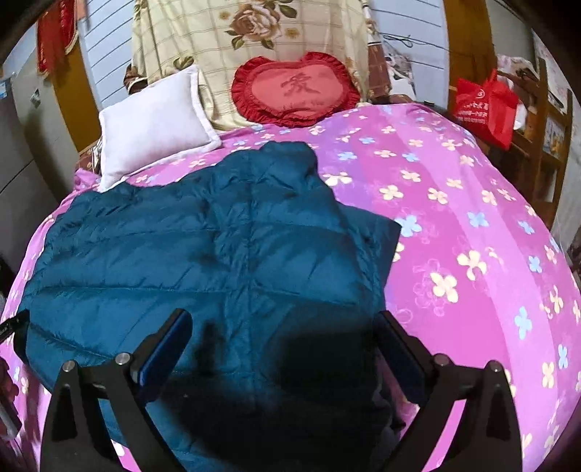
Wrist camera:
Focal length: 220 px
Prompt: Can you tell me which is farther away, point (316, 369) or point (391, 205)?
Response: point (391, 205)

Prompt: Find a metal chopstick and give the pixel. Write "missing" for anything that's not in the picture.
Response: missing

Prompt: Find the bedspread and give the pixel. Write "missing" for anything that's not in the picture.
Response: (453, 217)

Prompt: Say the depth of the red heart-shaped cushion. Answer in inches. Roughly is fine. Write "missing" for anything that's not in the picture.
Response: 25

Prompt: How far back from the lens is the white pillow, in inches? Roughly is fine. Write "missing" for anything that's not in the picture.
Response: 21

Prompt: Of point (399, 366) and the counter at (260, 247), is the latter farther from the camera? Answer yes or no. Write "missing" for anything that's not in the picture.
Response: missing

